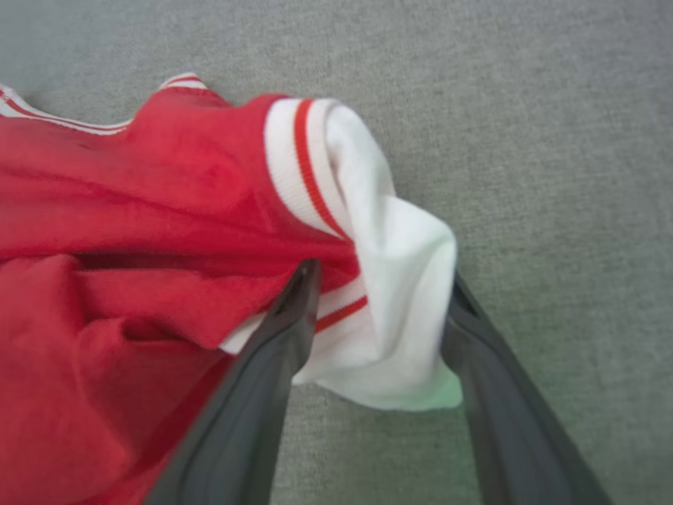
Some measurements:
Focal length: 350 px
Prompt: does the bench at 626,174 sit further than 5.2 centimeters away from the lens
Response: yes

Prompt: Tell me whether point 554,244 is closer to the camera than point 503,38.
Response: yes

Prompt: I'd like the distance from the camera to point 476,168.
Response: 12.3 centimeters

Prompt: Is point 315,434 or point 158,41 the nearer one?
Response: point 315,434

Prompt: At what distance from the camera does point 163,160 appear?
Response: 12.6 centimeters

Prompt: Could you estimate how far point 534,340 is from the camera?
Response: 10.4 centimeters

